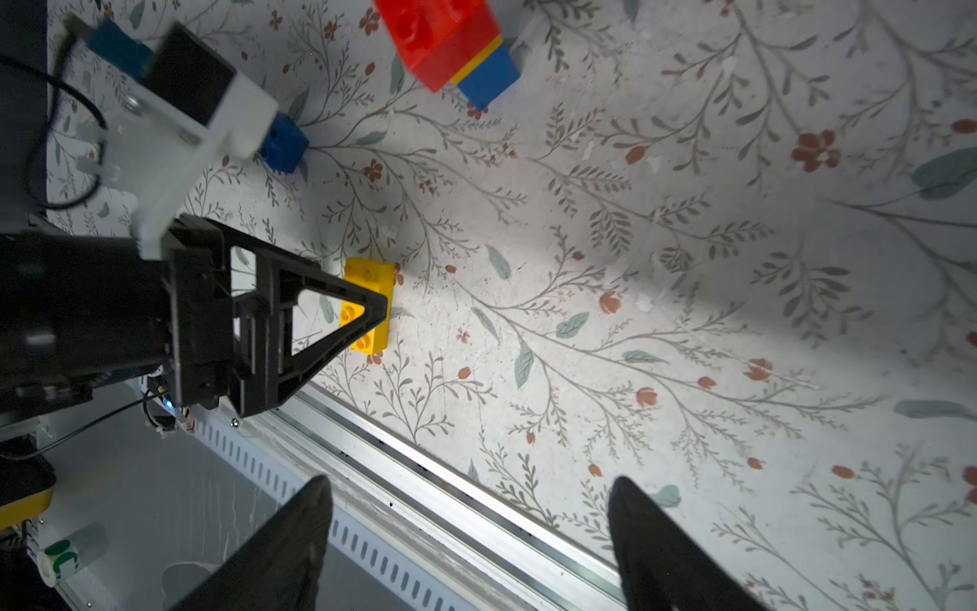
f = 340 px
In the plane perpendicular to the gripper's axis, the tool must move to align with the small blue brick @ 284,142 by 15 centimeters to the left and 7 centimeters up.
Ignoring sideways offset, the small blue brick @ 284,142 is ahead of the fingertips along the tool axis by 22 centimeters.
